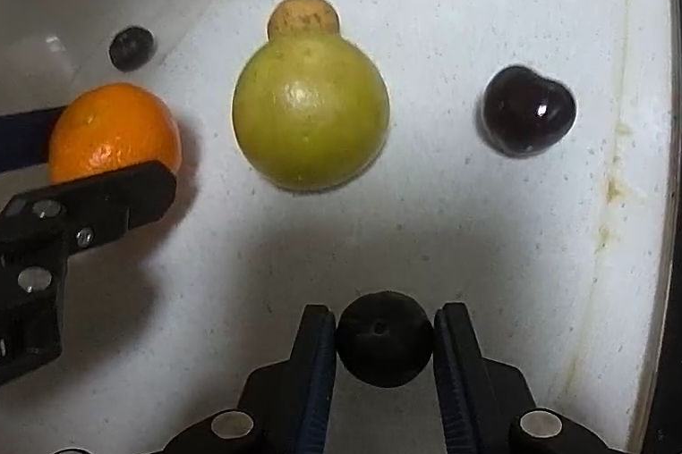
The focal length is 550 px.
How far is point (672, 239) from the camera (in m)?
0.148
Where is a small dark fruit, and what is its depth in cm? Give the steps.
Location: (383, 348)
Opposite edges: (384, 290), (384, 388)
Size in the image = 388 - 290 = 98 px
Real size ≈ 2.2 cm
Depth = focal length · real size / size in the image = 550 · 2.2 / 98 = 12.3 cm
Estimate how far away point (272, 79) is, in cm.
15.1
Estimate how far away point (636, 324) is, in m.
0.136
